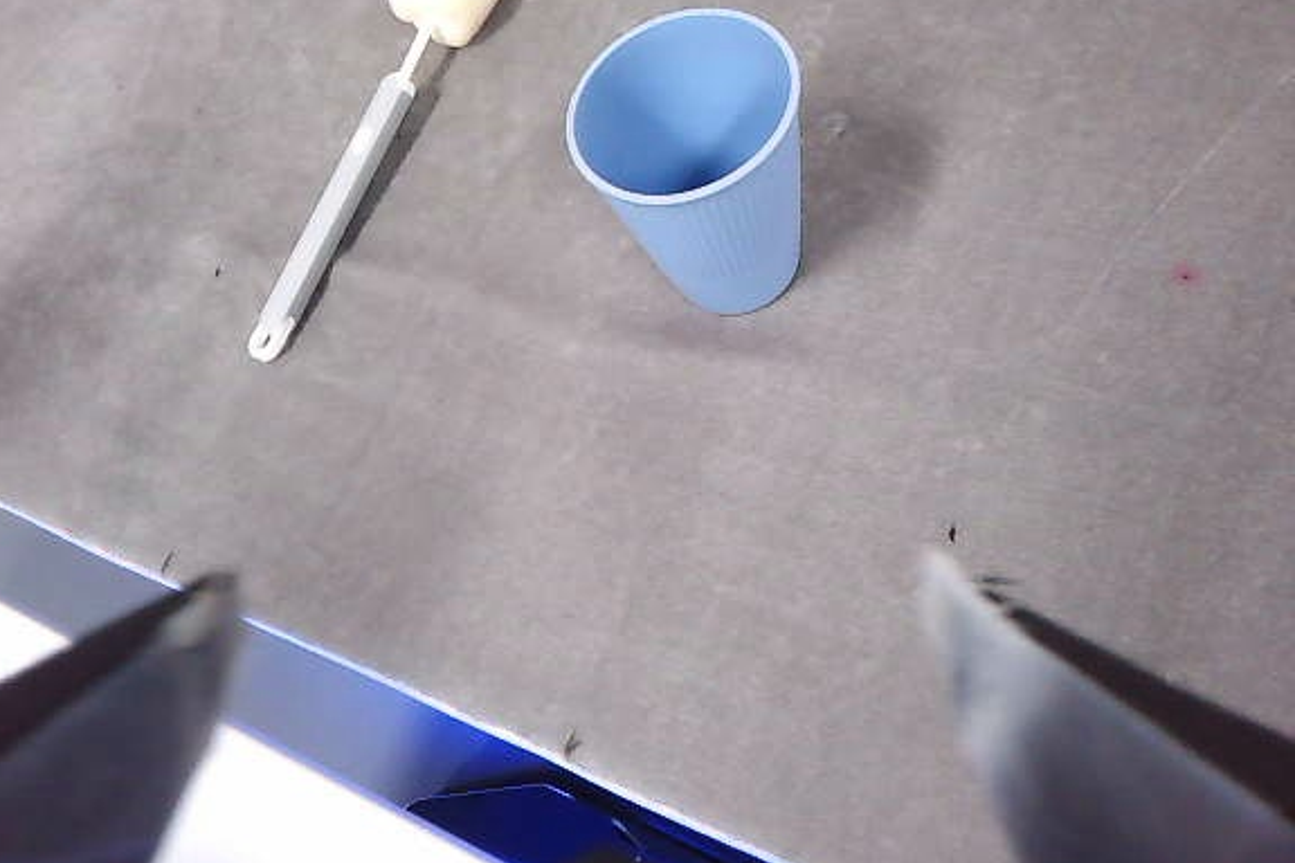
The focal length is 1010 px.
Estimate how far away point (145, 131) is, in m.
0.60
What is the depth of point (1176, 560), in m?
0.35
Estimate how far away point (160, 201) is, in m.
0.58
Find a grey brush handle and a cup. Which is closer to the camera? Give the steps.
Grey brush handle: at (383, 115), depth ≈ 53.2 cm
Cup: at (682, 120), depth ≈ 41.2 cm
Depths: 41.2 < 53.2
Closer: cup
